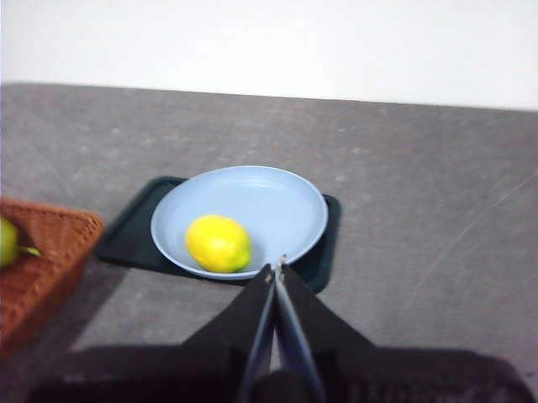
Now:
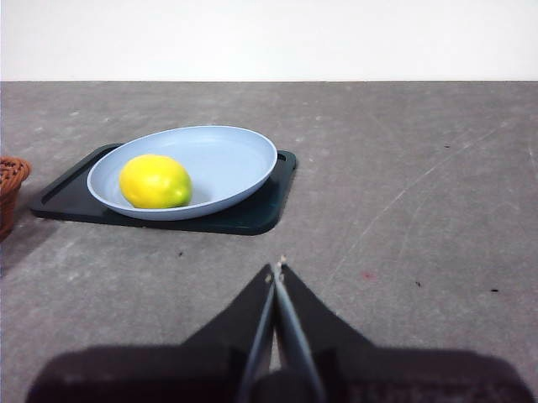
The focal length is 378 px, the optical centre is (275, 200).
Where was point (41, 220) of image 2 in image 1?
[107, 265]
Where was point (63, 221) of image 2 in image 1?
[128, 267]
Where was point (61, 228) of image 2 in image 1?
[127, 276]
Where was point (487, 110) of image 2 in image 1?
[522, 151]
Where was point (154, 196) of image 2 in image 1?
[220, 261]
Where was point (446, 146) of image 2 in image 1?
[484, 196]
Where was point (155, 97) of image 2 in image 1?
[193, 114]
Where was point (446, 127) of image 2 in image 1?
[483, 171]
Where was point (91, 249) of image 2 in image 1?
[160, 304]
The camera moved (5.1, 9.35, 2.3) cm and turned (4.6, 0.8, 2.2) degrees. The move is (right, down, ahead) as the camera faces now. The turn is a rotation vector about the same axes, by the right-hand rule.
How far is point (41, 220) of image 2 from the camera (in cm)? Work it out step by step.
Same point in image 1: (107, 265)
Lens distortion: small
With the camera's turn undone = (107, 265) rotated by (-4.6, -0.8, -2.2) degrees = (101, 304)
Disparity in y = 304 - 220 = 84 px
Pixels from centre = 304 - 200 = 104 px
Depth = (focal length * move down - pixels from centre * move ahead) / disparity = (378 * 9.35 - 104 * 2.3) / 84 = (3534.3 - 239.2) / 84 = 3295.1 / 84 = 39.2 cm
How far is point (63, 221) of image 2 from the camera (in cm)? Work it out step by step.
Same point in image 1: (128, 267)
Lens distortion: small
With the camera's turn undone = (128, 267) rotated by (-4.6, -0.8, -2.2) degrees = (122, 305)
Disparity in y = 305 - 221 = 84 px
Pixels from centre = 305 - 200 = 105 px
Depth = (focal length * move down - pixels from centre * move ahead) / disparity = (378 * 9.35 - 105 * 2.3) / 84 = (3534.3 - 241.5) / 84 = 3292.8 / 84 = 39.2 cm
